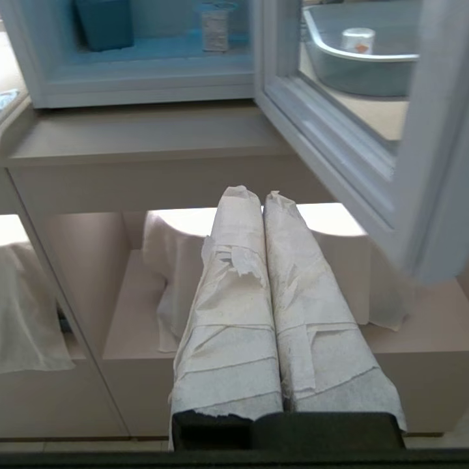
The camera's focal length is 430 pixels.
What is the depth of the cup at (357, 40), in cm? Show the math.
Real size ≈ 4.8 cm
Endpoints: (342, 39), (374, 42)
Size in pixels = sqrt((374 - 342)^2 + (42 - 39)^2) = 32 px
Distance = focal length * real size / size in pixels = 430 * 4.8 / 32 = 64.5 cm
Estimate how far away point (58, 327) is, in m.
0.91
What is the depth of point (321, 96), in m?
0.48
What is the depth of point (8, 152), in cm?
57.2
